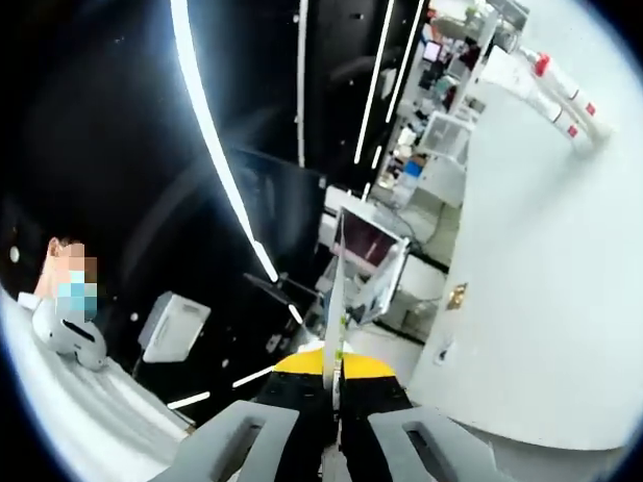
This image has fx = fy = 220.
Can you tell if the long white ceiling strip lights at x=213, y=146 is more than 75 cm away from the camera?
yes

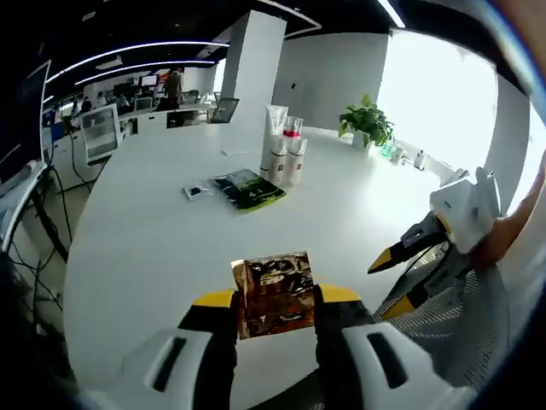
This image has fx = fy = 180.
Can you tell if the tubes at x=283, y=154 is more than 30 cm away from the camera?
yes

